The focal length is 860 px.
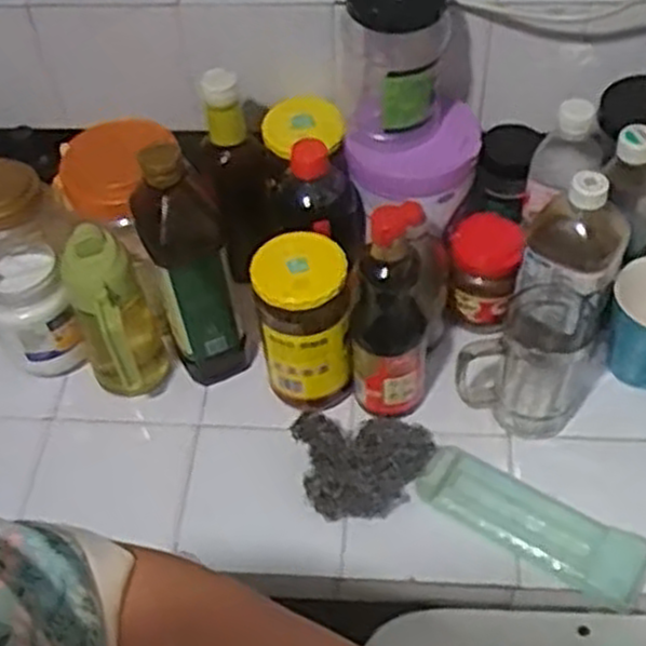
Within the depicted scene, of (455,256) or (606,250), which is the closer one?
(606,250)

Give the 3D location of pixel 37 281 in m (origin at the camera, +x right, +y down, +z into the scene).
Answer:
(-0.273, -0.040, 0.817)

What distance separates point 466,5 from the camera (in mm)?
792

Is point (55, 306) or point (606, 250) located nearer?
point (606, 250)

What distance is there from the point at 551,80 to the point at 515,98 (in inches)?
1.53

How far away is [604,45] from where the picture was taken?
0.81 metres

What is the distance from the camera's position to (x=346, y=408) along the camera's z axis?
859mm

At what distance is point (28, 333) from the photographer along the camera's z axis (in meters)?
0.83

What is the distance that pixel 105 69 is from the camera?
0.88 m

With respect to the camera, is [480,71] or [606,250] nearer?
[606,250]

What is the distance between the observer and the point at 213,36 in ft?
2.79

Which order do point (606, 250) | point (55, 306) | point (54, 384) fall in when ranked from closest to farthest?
point (606, 250)
point (55, 306)
point (54, 384)

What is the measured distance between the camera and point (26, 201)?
864mm

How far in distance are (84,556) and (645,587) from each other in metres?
0.54

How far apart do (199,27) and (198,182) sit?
15.2cm

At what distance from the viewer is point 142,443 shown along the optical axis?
849 millimetres

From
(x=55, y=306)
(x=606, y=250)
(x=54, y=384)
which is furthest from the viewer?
(x=54, y=384)

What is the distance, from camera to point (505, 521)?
0.77 m

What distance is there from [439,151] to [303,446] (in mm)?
306

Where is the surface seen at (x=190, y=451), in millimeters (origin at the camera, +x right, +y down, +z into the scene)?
(-130, 126, 843)

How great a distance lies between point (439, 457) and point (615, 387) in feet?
0.69

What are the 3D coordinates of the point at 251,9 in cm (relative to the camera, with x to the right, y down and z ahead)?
(-7.0, -30.5, 83.7)

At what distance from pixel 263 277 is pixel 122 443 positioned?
0.823 feet
